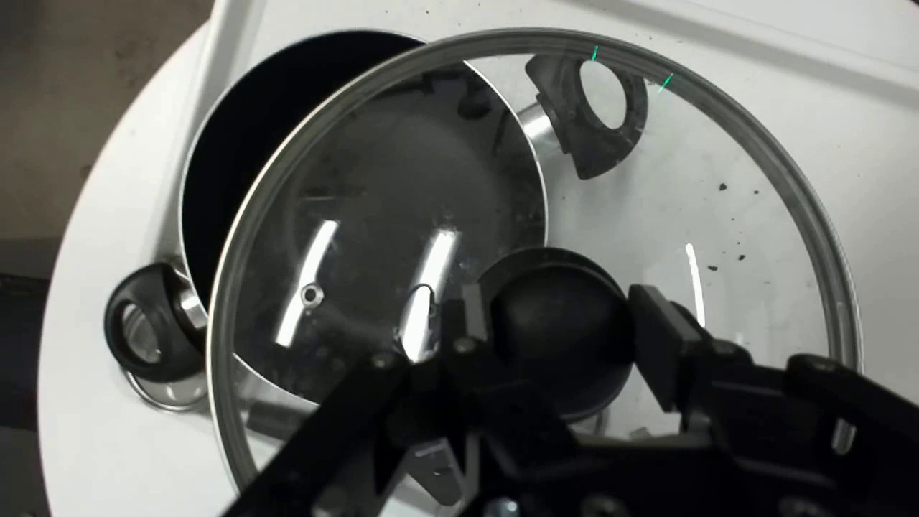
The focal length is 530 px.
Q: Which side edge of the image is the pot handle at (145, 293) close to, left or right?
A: Left
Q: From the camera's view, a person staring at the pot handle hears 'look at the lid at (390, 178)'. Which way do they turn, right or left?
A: Right
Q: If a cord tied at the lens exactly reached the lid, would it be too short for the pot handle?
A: Yes
